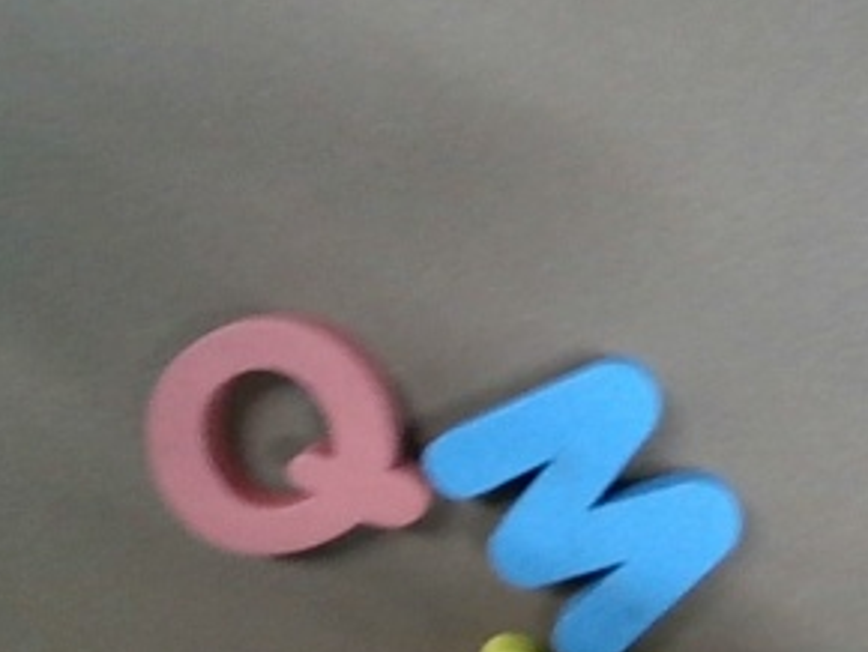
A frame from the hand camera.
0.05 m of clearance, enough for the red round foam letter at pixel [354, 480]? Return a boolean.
true

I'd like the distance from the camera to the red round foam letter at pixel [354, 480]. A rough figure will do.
0.15 m

